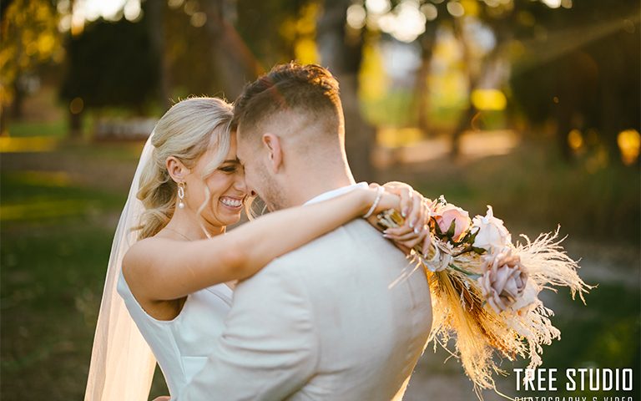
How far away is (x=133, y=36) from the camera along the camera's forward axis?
3003 cm

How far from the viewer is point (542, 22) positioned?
558 inches

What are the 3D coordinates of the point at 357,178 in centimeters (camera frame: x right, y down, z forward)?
(66, -39, 1259)

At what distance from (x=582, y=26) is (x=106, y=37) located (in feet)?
74.1

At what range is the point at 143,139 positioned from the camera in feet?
121

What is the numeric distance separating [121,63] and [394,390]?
30493 millimetres

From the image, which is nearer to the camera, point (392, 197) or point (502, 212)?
point (392, 197)

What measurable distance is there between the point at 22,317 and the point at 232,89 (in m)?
6.48

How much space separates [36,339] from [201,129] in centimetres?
572

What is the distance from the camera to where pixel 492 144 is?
1203 inches

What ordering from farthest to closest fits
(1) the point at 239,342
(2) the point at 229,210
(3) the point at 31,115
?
(3) the point at 31,115 > (2) the point at 229,210 > (1) the point at 239,342

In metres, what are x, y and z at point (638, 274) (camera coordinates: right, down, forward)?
(4.78, 1.11, 10.69)

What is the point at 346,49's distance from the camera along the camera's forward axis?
40.7 ft

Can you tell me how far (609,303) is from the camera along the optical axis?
9.10 meters

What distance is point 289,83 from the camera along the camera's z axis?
2260 mm

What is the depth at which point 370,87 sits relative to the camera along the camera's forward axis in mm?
61312

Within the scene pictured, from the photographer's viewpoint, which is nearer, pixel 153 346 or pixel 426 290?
pixel 426 290

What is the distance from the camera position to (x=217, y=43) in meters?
13.5

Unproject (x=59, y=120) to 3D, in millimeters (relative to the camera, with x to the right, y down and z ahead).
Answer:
(-20528, -6273, 56062)

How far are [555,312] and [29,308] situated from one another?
643 cm

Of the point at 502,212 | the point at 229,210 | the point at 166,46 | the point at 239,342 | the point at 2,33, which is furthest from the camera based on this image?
the point at 166,46

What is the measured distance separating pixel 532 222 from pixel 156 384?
29.3 feet

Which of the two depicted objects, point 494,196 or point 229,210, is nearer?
point 229,210
